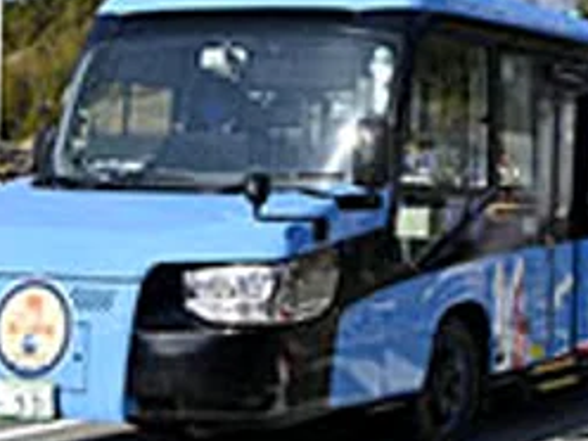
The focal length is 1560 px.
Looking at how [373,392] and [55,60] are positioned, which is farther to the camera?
[55,60]

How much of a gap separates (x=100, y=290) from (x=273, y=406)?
1047 millimetres

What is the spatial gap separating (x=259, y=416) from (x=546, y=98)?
13.7ft

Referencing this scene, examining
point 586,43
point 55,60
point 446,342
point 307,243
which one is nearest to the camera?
point 307,243

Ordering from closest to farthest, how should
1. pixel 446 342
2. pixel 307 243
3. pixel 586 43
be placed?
pixel 307 243, pixel 446 342, pixel 586 43

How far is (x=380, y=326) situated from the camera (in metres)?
8.77

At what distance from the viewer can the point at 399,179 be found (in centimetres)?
896

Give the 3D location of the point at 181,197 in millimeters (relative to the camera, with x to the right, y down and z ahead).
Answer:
(-604, -125, 8574)

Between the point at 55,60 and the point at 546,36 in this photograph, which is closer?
the point at 546,36

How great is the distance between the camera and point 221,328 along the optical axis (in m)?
7.93

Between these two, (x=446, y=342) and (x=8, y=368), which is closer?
(x=8, y=368)

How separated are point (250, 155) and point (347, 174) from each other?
57cm

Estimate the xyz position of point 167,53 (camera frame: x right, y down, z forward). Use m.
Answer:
(-0.75, -0.99, 9.33)

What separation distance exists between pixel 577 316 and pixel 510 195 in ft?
5.30

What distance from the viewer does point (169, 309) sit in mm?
7996

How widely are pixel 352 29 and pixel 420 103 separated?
596mm

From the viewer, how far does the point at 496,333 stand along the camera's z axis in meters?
10.2

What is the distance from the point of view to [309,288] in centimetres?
813

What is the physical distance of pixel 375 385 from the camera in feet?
28.8

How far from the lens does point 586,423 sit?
11437 millimetres

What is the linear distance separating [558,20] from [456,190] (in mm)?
2557

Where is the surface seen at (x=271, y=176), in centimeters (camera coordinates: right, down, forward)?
(-12, -24, 873)

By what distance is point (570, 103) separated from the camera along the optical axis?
1154 cm
